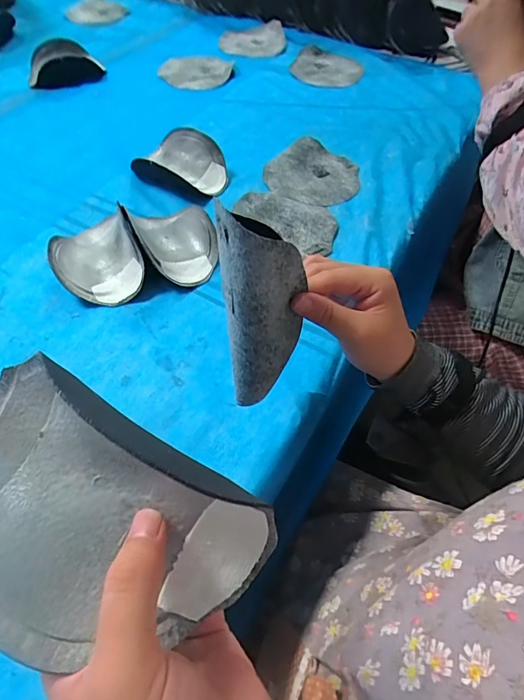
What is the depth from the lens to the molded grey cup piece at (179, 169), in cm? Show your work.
Opposite edges: (135, 158), (221, 193)
Actual size across the line of sight ~ 13.1 cm
Apparent size = sqrt((221 - 135)**2 + (193 - 158)**2) = 93 px
Focal length ~ 430 px
Distance from the camera = focal length * actual size / apparent size = 430 * 13.1 / 93 = 60.6 cm
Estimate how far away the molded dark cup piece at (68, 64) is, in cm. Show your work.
Opposite edges: (30, 70), (106, 70)
Actual size across the line of sight ~ 13.6 cm
Apparent size = 106 - 30 = 76 px
Distance from the camera = focal length * actual size / apparent size = 430 * 13.6 / 76 = 76.9 cm
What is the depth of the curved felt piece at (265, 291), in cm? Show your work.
Opposite edges: (219, 201), (244, 406)
Actual size across the line of sight ~ 14.3 cm
Apparent size = sqrt((244 - 219)**2 + (406 - 201)**2) = 207 px
Distance from the camera = focal length * actual size / apparent size = 430 * 14.3 / 207 = 29.7 cm
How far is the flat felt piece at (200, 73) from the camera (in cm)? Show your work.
Opposite edges: (157, 73), (234, 73)
Actual size across the line of sight ~ 14.4 cm
Apparent size = 234 - 157 = 77 px
Distance from the camera = focal length * actual size / apparent size = 430 * 14.4 / 77 = 80.4 cm
